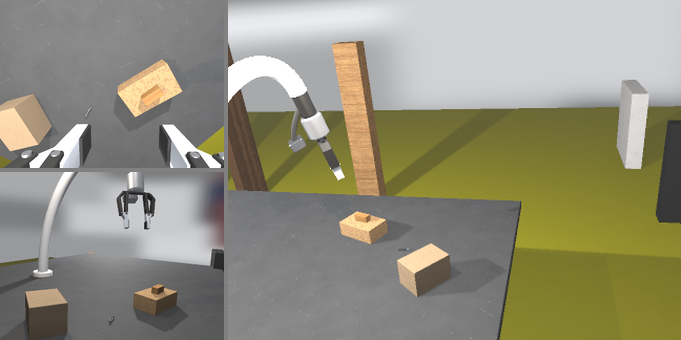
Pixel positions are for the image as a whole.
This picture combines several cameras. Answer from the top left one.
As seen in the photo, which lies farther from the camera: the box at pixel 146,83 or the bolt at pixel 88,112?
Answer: the bolt
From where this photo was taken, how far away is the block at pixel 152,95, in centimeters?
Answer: roughly 29 centimeters
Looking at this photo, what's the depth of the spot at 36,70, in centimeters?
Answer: roughly 36 centimeters
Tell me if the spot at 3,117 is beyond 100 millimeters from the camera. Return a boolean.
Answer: true
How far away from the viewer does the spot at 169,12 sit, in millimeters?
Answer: roughly 290 millimeters
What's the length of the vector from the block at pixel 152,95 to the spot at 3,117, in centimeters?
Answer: roughly 33 centimeters
